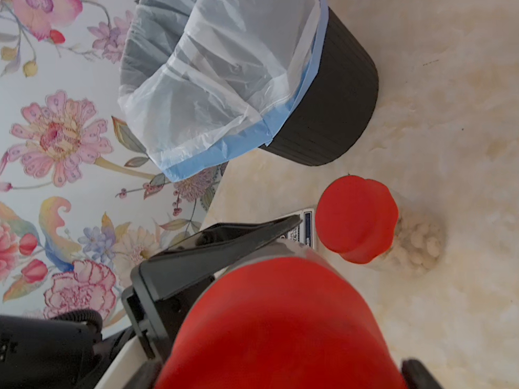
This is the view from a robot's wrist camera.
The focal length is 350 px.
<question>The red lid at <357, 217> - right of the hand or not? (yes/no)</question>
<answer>yes</answer>
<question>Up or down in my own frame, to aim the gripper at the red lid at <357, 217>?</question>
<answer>Down.</answer>
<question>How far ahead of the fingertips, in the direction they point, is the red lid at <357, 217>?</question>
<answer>About 0.194 meters.</answer>
